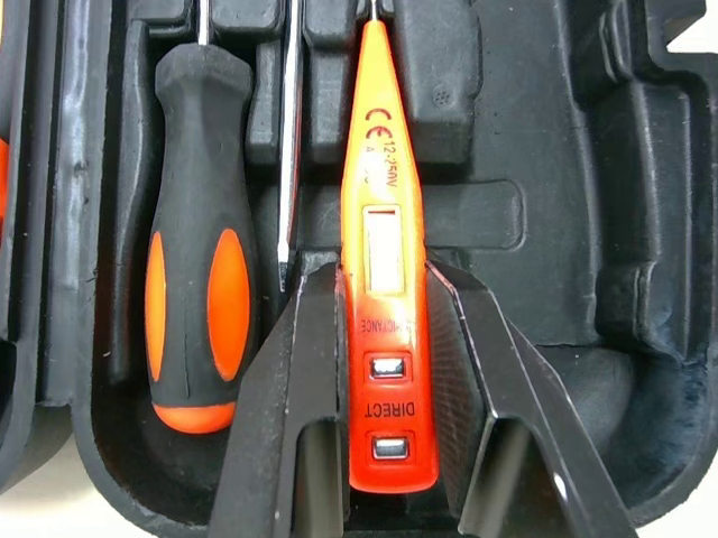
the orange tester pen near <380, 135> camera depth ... 9.8 centimetres.
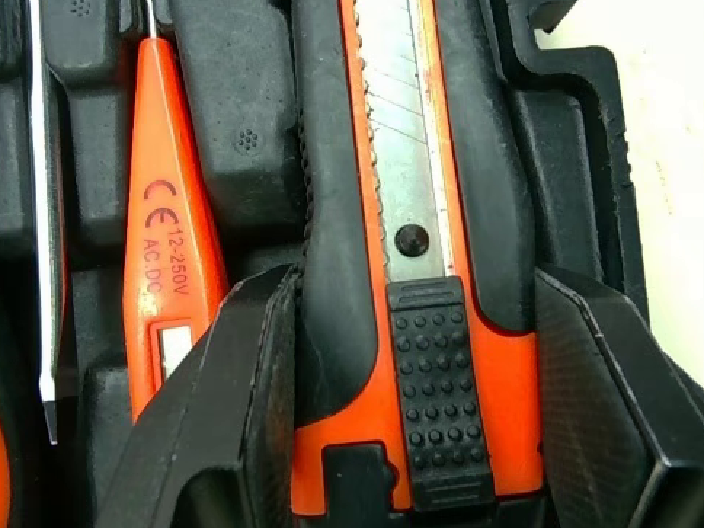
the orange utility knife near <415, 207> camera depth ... 8.9 centimetres.
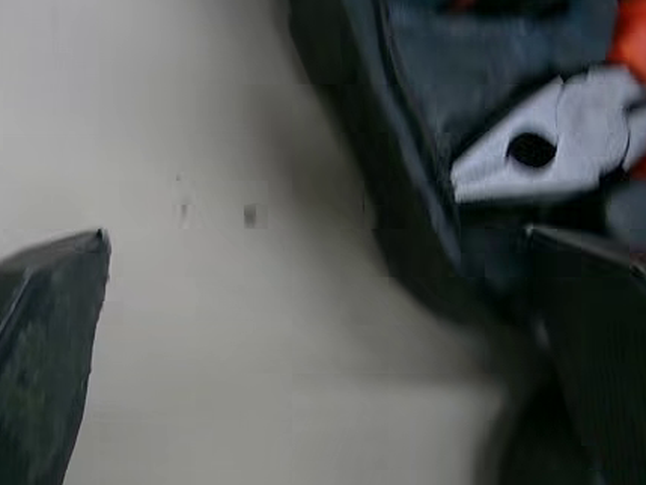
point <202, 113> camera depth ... 10.9 centimetres.
